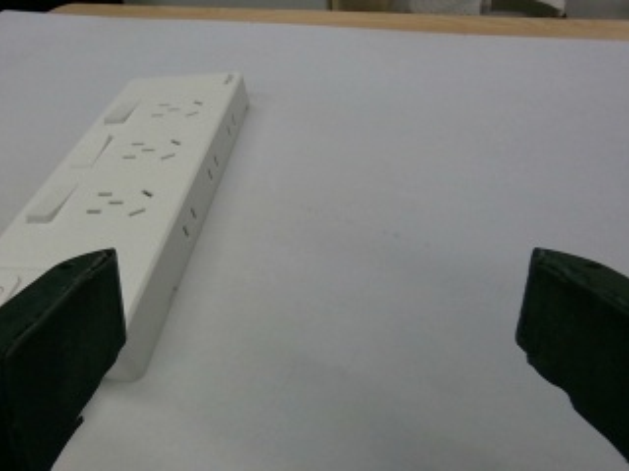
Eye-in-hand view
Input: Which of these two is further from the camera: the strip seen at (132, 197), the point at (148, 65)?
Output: the point at (148, 65)
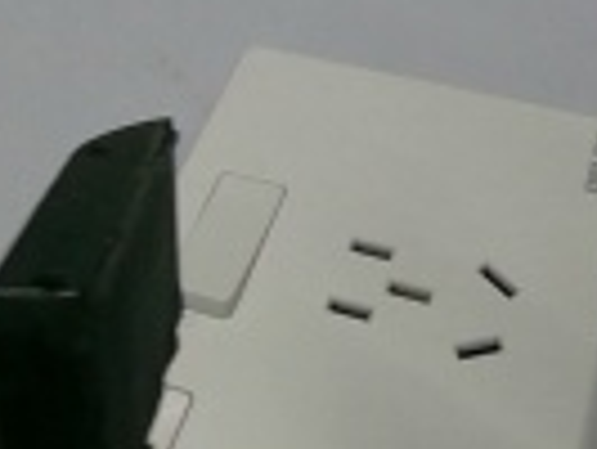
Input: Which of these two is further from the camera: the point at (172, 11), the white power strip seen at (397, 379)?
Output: the point at (172, 11)
